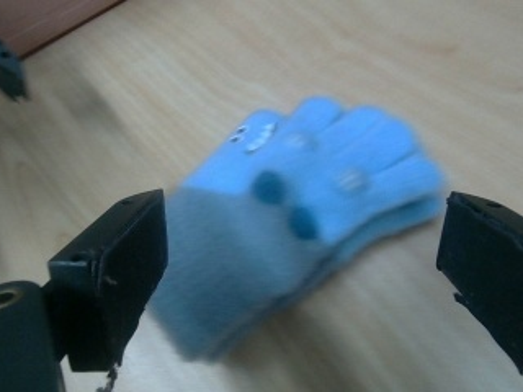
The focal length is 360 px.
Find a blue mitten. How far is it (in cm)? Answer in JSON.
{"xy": [319, 180], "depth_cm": 14.1}
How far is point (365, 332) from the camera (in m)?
0.13
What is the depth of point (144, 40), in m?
0.24
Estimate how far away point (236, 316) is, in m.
0.12
